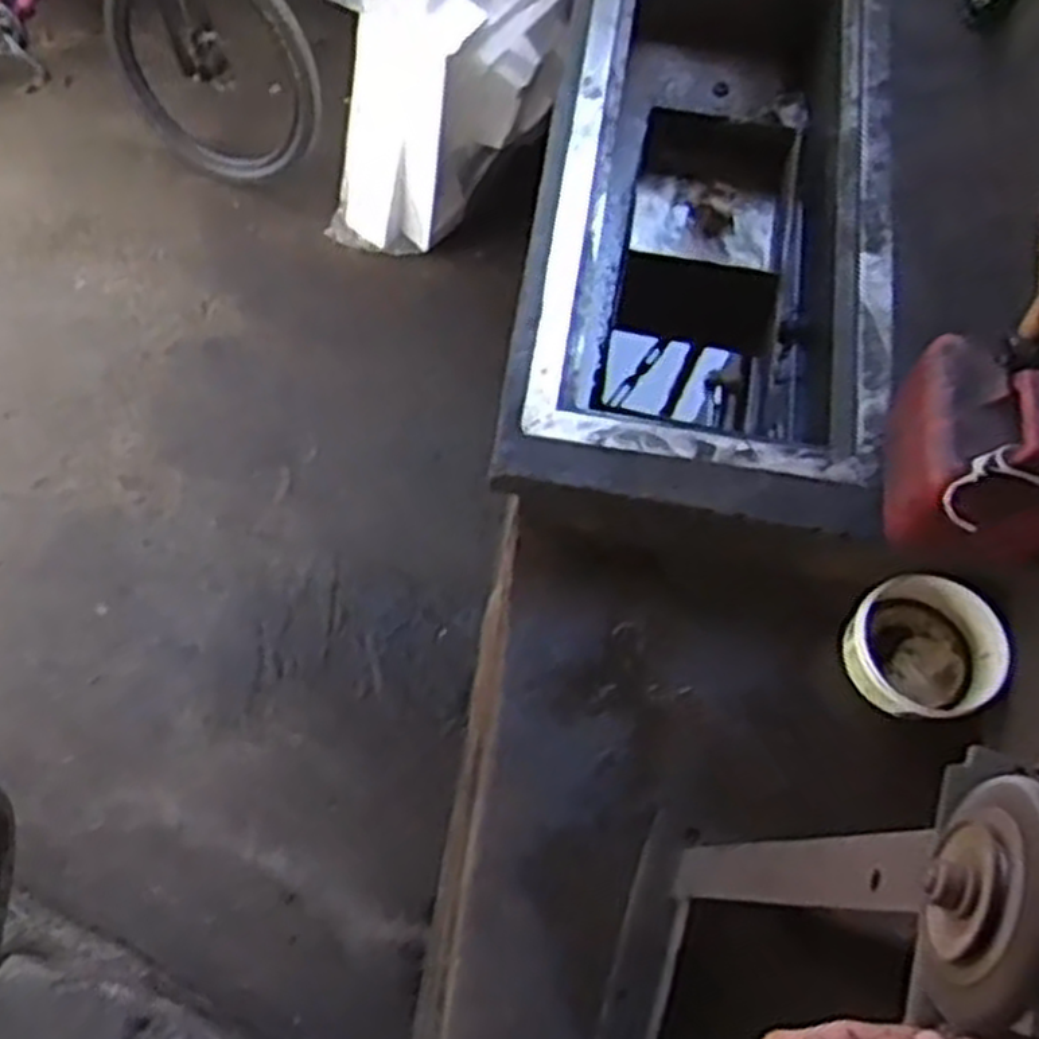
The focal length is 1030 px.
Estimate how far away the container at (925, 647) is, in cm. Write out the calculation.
Edges: (839, 648), (1012, 648)
True size ≈ 25.0 cm
Size in the image = 1012 - 839 = 173 px
Depth = focal length × true size / size in the image = 1030 × 25.0 / 173 = 148.8 cm
